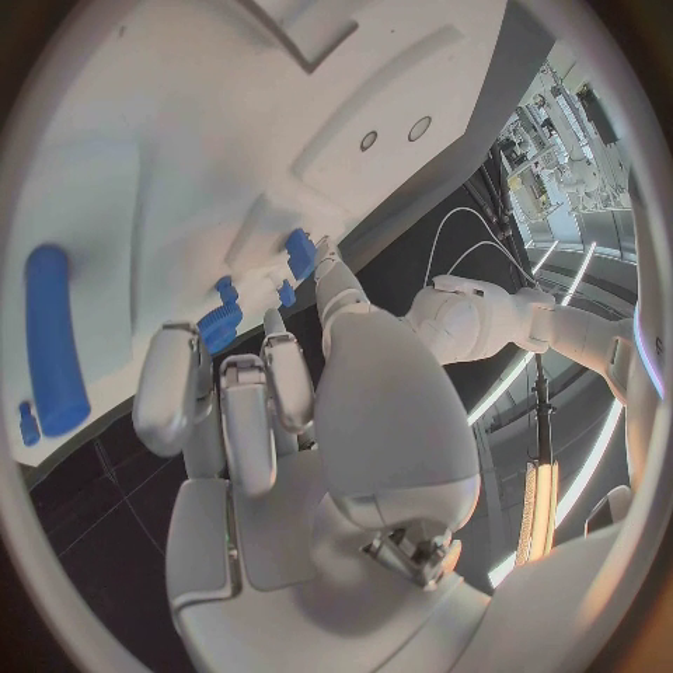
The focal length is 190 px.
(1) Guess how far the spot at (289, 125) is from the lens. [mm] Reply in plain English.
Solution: Close to 60mm.
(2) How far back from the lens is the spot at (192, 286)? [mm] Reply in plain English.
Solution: Looks like 108mm.
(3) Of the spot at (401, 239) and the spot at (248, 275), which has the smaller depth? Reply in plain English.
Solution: The spot at (248, 275), by the look of it.
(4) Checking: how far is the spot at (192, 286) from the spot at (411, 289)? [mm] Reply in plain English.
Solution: Somewhere around 617mm.
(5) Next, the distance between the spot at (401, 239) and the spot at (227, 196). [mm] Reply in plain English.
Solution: I get 595mm.
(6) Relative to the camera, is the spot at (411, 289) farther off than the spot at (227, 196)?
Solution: yes
